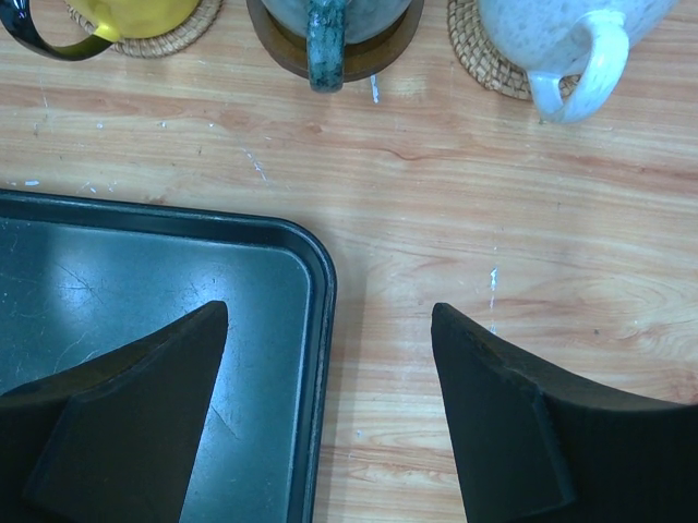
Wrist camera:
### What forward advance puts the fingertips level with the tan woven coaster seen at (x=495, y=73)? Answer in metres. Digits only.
0.173

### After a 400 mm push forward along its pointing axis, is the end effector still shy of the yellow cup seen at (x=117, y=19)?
Nope.

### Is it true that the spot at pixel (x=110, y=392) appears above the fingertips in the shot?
Nope.

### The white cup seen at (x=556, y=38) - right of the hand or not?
Yep.

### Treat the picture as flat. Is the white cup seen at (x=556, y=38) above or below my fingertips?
Above.

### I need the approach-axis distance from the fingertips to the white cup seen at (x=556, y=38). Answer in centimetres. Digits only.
13.2

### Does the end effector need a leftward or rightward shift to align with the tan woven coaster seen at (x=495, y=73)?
right

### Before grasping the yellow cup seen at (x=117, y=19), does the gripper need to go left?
Yep.

